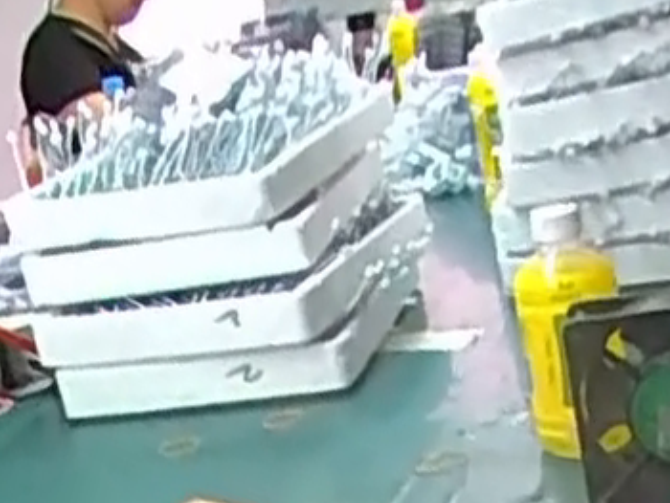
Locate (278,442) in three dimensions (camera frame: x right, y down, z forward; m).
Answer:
(-0.043, 0.146, 1.033)

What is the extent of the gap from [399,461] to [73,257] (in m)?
0.351

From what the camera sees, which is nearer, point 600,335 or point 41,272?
point 600,335

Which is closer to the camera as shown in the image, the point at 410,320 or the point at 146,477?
the point at 146,477

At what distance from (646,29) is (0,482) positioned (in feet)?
2.093

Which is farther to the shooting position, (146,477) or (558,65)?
(558,65)

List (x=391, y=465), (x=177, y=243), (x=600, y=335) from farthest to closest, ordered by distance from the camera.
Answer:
(x=177, y=243) → (x=391, y=465) → (x=600, y=335)

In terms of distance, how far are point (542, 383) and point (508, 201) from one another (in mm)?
396

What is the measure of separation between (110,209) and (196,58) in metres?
0.219

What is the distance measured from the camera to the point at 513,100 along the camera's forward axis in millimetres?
1204

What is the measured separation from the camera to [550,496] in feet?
2.627

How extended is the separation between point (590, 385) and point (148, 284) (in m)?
0.508

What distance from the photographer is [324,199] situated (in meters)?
1.148

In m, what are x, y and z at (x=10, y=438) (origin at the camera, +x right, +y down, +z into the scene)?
(-0.267, 0.154, 1.122)

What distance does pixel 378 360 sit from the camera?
113.5cm

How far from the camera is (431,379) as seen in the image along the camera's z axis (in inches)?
44.01

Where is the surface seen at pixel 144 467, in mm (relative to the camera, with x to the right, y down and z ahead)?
(-145, 164, 1031)

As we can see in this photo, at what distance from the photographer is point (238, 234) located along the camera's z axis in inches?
43.36

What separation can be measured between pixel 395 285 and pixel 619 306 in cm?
45.5

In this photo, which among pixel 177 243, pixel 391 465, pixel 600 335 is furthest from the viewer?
pixel 177 243

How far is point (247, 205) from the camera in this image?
1.101 metres

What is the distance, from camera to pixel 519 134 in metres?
1.212

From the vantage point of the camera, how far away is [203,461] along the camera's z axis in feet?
3.361
